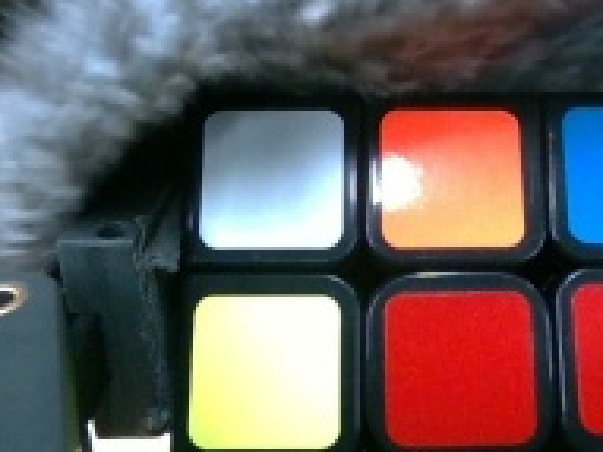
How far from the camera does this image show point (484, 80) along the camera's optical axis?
81mm

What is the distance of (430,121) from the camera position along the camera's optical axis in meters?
0.082

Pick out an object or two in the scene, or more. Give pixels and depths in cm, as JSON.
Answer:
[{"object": "puzzle cube", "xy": [453, 339], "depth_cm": 7.7}]

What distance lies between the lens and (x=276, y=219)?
0.270 ft

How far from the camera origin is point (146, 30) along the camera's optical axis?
3.42 inches

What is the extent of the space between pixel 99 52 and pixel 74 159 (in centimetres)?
1.4

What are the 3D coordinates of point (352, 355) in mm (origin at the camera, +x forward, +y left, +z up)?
(79, -6, -15)

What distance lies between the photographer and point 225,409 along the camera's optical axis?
80mm

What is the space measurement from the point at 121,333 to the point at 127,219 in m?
0.013

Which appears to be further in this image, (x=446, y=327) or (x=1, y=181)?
(x=1, y=181)

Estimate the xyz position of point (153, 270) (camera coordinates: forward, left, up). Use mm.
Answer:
(80, 16, -5)

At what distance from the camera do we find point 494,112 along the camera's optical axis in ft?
0.267

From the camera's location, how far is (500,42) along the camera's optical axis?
85mm

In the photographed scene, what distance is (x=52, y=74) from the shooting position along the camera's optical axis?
0.091 meters

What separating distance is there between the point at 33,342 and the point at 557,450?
0.183ft

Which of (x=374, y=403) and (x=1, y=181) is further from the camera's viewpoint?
(x=1, y=181)
